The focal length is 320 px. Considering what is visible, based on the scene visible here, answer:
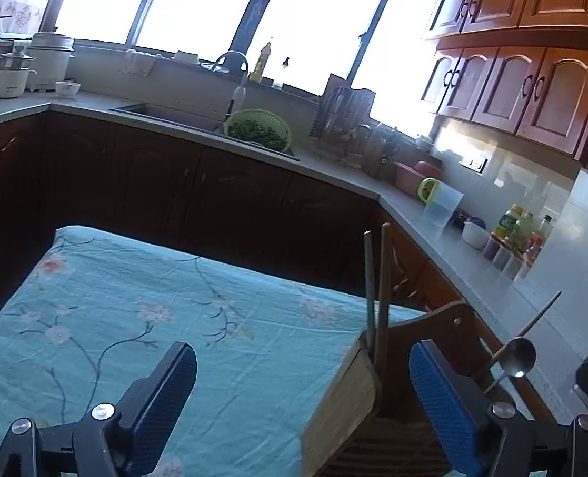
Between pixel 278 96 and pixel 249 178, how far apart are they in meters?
0.635

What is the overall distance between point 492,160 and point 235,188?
1.243 meters

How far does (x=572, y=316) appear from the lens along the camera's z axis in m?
0.618

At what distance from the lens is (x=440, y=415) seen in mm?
80

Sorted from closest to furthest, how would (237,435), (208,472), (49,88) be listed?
(208,472) → (237,435) → (49,88)

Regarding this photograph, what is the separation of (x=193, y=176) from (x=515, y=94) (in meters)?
1.284

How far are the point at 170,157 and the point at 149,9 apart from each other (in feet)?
3.805

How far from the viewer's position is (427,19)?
151.5 cm

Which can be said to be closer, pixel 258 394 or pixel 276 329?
pixel 258 394

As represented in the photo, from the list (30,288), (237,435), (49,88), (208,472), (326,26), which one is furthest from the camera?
(326,26)

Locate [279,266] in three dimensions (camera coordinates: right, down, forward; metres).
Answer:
(-0.063, 0.118, 1.375)

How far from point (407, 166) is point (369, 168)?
253 millimetres

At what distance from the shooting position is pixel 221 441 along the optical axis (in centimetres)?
23.8

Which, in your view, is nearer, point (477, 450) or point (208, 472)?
point (477, 450)

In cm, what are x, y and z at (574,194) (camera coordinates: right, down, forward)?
(84.3, -15.2, 69.8)

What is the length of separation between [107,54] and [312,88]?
119.2 centimetres

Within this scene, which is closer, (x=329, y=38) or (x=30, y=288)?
(x=30, y=288)

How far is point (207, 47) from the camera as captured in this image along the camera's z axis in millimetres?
1572

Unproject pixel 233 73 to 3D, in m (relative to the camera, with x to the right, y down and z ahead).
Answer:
(-0.312, -0.856, 1.501)

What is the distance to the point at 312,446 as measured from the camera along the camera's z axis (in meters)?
0.235

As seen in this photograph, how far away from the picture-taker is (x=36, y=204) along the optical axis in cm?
107.4

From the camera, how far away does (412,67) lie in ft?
5.619

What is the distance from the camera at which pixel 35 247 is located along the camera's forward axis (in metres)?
1.151
